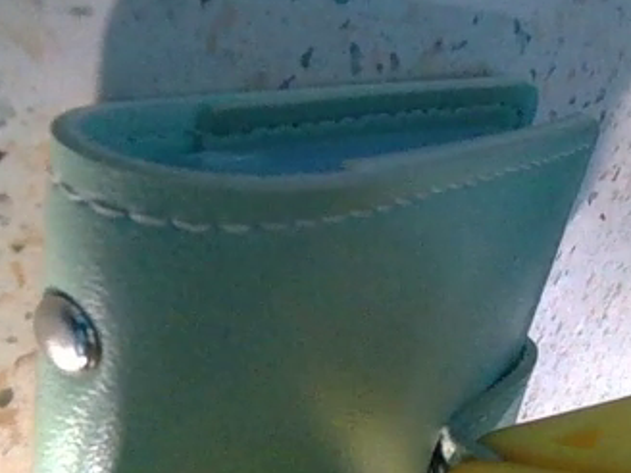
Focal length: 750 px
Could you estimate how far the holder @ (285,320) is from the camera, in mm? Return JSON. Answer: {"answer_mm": 66}
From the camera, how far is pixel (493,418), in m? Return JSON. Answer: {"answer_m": 0.108}
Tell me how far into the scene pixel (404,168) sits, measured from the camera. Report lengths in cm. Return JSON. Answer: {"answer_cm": 6.8}
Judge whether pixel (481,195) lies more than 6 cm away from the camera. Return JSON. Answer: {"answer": true}
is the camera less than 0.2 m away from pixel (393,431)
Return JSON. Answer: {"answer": true}
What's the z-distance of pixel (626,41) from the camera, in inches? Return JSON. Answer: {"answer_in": 5.2}
